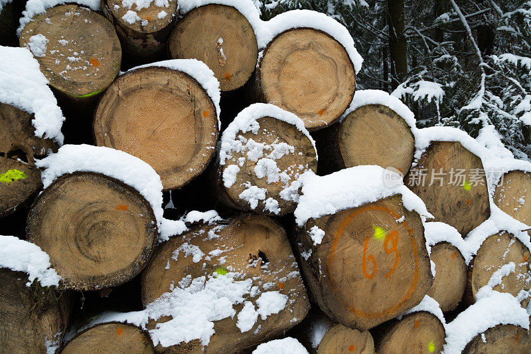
**Question:** Less than 2 feet between the lens and the cut log end at pixel [367, 263]?
(A) No (B) Yes
**Answer:** (A)

**Question:** Check if point [70, 251] is closer to camera than point [255, 47].
(A) No (B) Yes
**Answer:** (B)

**Question:** Given 3 feet, is point [277, 172] nearer the camera than that?
(A) Yes (B) No
**Answer:** (B)

**Question:** Between point [70, 251] and point [277, 172], what's the distance?
(A) 2 feet (B) 7 feet (C) 4 feet
**Answer:** (A)

**Question:** Find the distance between point [14, 95] and the camera.
(A) 4 feet (B) 7 feet
**Answer:** (A)

